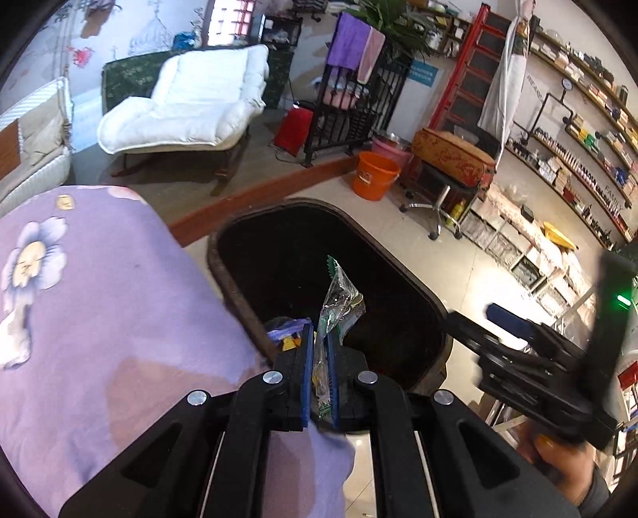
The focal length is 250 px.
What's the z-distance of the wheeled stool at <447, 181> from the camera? ~119.8 cm
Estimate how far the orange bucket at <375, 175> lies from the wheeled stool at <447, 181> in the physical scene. ~44.3 cm
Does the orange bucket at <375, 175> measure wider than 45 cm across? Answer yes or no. no
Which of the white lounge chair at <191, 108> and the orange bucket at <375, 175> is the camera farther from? the orange bucket
